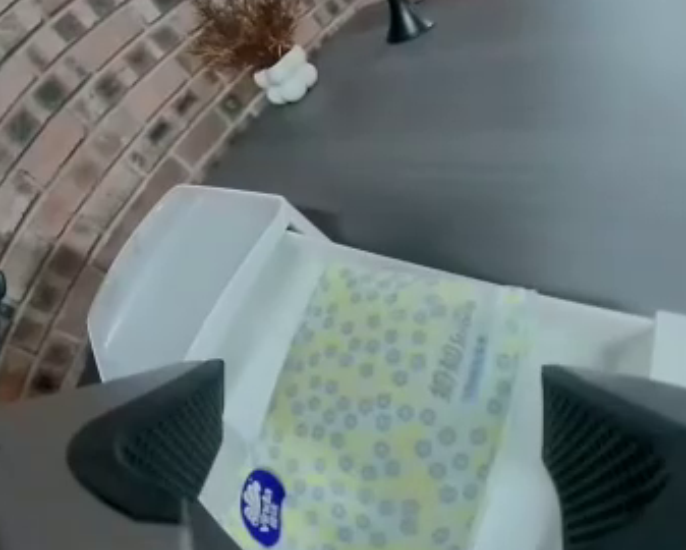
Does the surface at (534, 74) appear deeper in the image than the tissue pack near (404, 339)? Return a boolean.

True

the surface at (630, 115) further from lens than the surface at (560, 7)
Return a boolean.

False

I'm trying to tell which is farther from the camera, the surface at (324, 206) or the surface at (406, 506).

surface at (324, 206)

